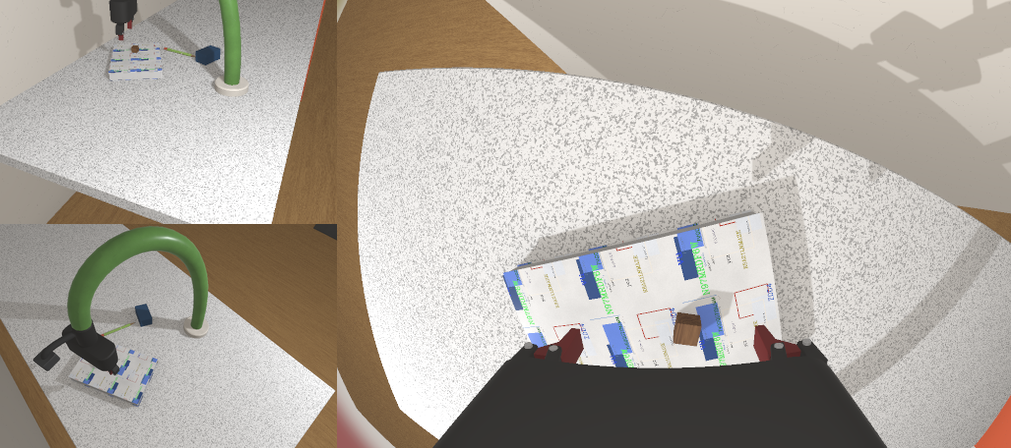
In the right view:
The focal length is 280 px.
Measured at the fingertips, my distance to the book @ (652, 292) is 6 centimetres.
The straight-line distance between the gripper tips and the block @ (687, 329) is 5 centimetres.
